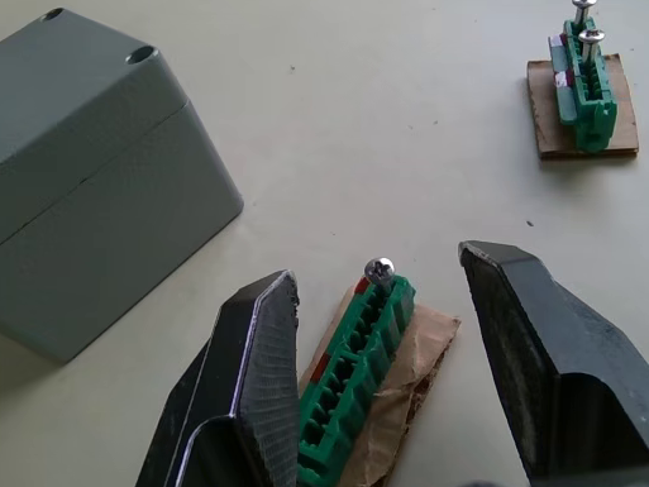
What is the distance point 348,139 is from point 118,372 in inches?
3.82

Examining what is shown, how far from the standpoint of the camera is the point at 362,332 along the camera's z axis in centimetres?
10.6

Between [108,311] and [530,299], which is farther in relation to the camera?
[108,311]

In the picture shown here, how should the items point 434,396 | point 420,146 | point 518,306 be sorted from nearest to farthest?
point 518,306 < point 434,396 < point 420,146

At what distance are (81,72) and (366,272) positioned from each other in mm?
82

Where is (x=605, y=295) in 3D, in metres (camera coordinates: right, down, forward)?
(0.064, 0.012, 0.109)

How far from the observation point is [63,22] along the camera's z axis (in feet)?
0.478

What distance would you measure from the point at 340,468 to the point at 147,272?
78 mm

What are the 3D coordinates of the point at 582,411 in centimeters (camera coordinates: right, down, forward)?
(3.3, 2.1, 6.1)

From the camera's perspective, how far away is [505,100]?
6.18 inches

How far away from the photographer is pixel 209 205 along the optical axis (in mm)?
145

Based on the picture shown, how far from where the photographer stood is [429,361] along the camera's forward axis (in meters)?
0.110

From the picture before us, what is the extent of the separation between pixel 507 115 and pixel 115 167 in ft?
0.374

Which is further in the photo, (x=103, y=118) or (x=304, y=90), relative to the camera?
(x=304, y=90)

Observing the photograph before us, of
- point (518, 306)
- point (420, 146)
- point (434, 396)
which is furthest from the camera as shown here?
point (420, 146)

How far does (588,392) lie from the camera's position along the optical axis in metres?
0.059

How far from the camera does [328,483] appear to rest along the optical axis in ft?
0.326

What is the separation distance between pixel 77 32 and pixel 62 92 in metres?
0.033

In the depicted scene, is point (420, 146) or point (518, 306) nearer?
point (518, 306)

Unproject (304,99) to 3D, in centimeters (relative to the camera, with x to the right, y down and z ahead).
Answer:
(-0.7, -5.2, 17.9)

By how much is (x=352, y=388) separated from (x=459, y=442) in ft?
0.080

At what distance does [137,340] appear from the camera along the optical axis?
0.136 m

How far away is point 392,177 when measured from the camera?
147mm
